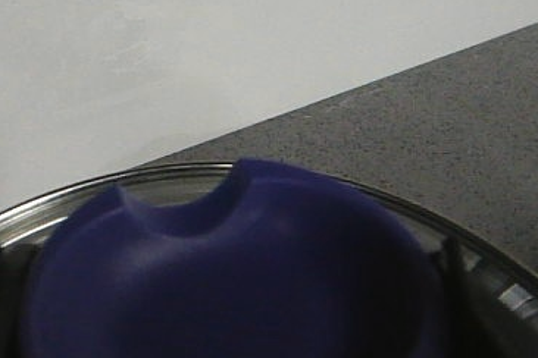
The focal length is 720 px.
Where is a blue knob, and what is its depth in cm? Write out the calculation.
Position in the image: (253, 329)
Edge pixels: (22, 317), (444, 317)
Apparent size = 444 - 22 = 422 px
Real size ≈ 5.1 cm
Distance = focal length * real size / apparent size = 720 * 5.1 / 422 = 8.7 cm
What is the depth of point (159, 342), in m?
0.090
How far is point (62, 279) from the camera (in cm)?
9.1
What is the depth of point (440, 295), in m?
0.090
